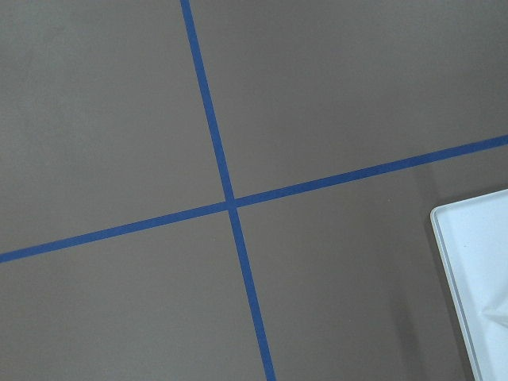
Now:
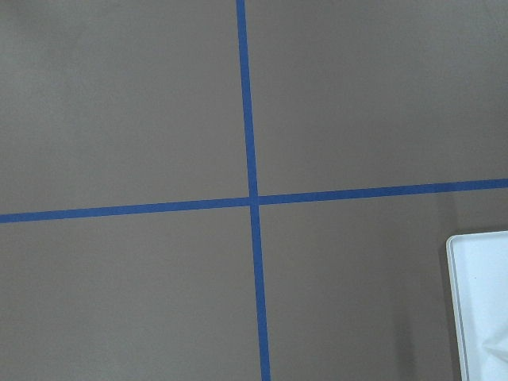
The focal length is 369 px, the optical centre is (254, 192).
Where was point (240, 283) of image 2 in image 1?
[231, 289]
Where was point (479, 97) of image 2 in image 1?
[441, 62]
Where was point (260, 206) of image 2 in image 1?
[239, 209]
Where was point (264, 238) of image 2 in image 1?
[247, 240]
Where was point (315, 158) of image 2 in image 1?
[286, 151]
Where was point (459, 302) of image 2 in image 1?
[452, 273]
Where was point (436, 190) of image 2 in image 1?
[412, 164]
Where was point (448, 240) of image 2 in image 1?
[431, 213]
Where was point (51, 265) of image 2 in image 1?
[39, 301]
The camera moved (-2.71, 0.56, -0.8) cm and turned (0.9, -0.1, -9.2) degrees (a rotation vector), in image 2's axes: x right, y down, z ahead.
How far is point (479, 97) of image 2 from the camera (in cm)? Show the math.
In image 1: (441, 62)
Lens distortion: small
With the camera's turn undone = (441, 62) rotated by (-0.9, 0.1, 9.2) degrees = (459, 100)
Disparity in x = 459 − 479 = -20 px
Pixels from centre = 459 − 254 = 205 px
Depth = (focal length × move right − pixels from centre × move ahead) ÷ disparity = (369 × (-2.71) − 205 × (-0.8)) ÷ (-20) = (-999.99 − (-164)) ÷ (-20) = -835.99 ÷ (-20) = 41.8 cm
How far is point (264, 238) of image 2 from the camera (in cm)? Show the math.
In image 1: (247, 240)
Lens distortion: small
With the camera's turn undone = (247, 240) rotated by (-0.9, 0.1, 9.2) degrees = (240, 244)
Disparity in x = 240 − 264 = -24 px
Pixels from centre = 240 − 254 = -14 px
Depth = (focal length × move right − pixels from centre × move ahead) ÷ disparity = (369 × (-2.71) − (-14) × (-0.8)) ÷ (-24) = (-999.99 − 11.2) ÷ (-24) = -1011.19 ÷ (-24) = 42.1 cm
